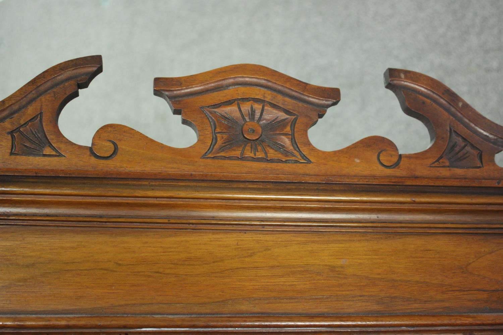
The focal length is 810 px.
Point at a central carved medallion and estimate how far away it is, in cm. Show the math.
Pixel: (253, 132)
Edges: (201, 108), (310, 161)
Size in pixels = √((310 - 201)² + (161 - 108)²) = 121 px
True size ≈ 16.0 cm
Depth = focal length × true size / size in pixels = 810 × 16.0 / 121 = 107.1 cm
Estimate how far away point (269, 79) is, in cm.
107.7
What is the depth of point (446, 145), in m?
1.09
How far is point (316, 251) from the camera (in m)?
1.07
